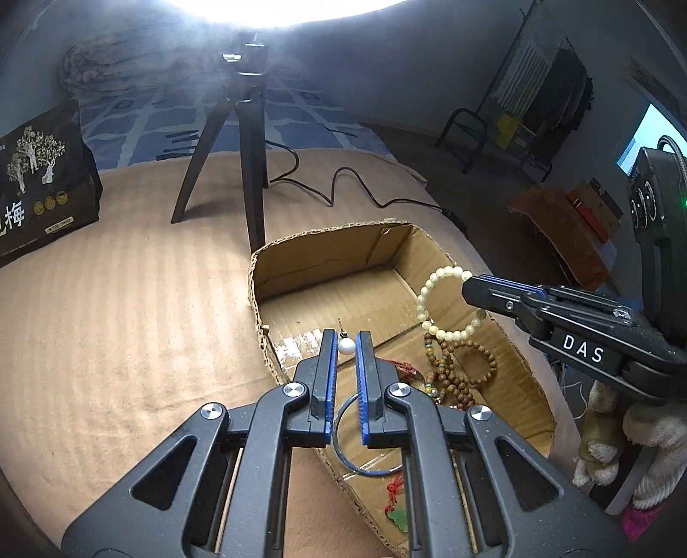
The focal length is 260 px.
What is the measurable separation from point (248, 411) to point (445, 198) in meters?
1.294

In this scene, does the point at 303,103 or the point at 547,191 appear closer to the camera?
the point at 303,103

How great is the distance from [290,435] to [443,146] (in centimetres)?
206.9

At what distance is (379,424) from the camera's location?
7.0 cm

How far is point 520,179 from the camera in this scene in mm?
2058

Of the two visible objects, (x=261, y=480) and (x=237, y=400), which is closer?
(x=261, y=480)

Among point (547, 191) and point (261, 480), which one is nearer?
point (261, 480)

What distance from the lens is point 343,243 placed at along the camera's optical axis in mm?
226

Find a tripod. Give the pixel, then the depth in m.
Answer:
(251,172), 0.203 m

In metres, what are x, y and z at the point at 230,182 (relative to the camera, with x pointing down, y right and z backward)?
(-0.115, -0.149, -0.311)

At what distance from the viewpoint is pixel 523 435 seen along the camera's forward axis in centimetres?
17.2

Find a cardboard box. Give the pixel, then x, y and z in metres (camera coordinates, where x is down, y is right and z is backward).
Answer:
(301, 253), at (-0.013, -0.034, -0.205)

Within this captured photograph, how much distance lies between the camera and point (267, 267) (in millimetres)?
193

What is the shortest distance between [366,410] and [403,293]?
198mm

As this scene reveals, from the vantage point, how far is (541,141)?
160.8 cm

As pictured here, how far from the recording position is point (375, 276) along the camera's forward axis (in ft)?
0.884

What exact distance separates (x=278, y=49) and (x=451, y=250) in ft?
4.506

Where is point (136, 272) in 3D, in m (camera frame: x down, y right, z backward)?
(0.002, -0.199, -0.196)

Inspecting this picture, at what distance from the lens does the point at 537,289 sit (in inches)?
5.01
